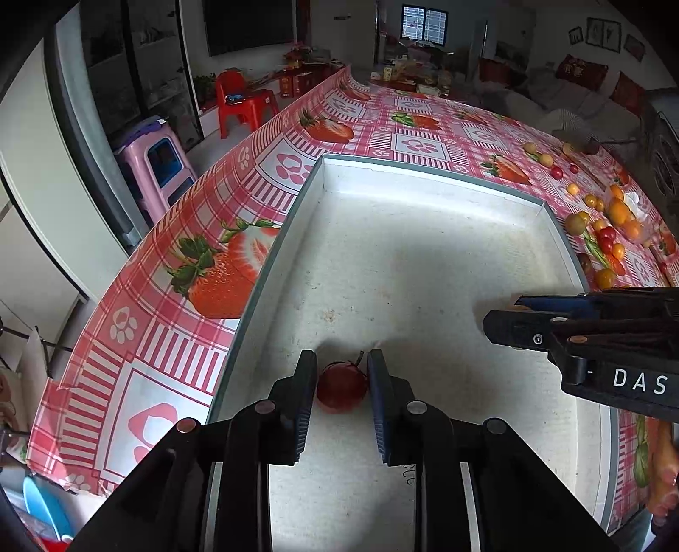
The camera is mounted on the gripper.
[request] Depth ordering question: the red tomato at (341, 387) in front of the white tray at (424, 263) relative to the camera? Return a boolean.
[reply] true
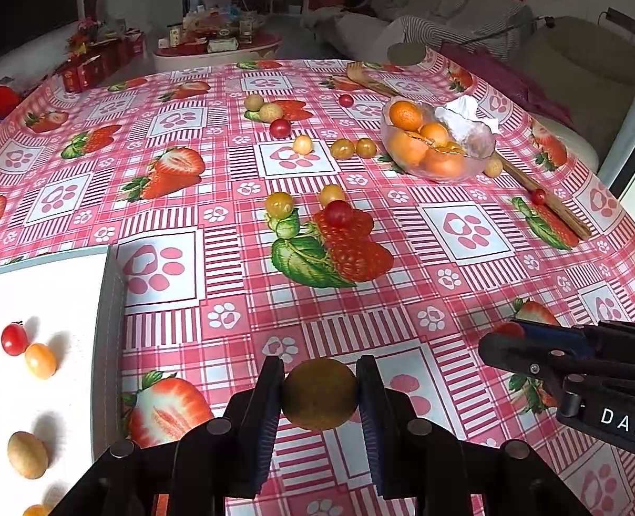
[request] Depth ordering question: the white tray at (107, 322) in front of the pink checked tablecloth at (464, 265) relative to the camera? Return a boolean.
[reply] true
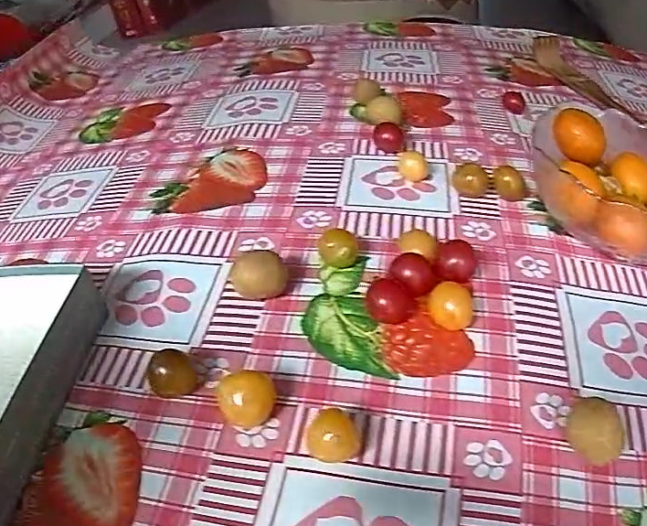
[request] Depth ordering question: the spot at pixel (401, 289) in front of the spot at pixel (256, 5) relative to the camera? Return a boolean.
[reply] true
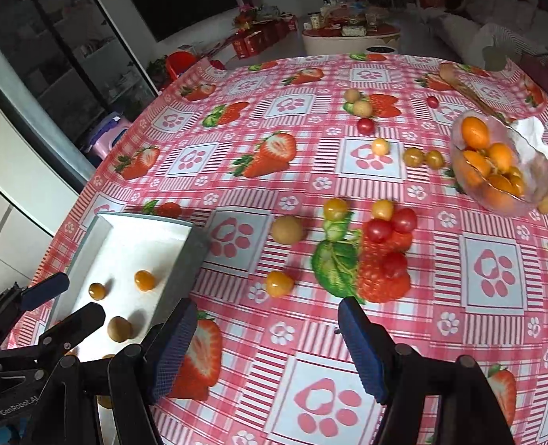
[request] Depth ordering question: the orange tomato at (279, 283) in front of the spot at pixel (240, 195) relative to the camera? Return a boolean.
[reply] true
